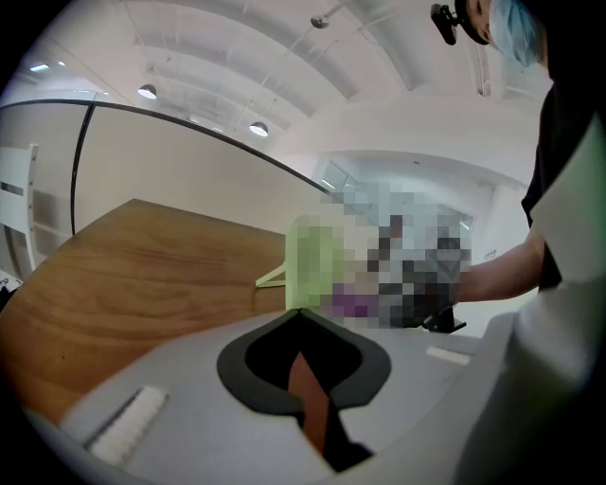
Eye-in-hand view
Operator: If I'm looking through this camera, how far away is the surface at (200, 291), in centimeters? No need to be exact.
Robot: 17 centimeters
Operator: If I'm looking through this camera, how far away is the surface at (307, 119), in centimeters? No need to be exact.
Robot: 351 centimeters
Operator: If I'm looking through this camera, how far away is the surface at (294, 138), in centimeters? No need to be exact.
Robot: 393 centimeters
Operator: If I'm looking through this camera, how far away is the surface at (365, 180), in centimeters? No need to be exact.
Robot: 376 centimeters
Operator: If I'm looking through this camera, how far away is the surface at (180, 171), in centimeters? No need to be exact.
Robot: 33 centimeters
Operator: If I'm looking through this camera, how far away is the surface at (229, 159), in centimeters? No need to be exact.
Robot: 40 centimeters
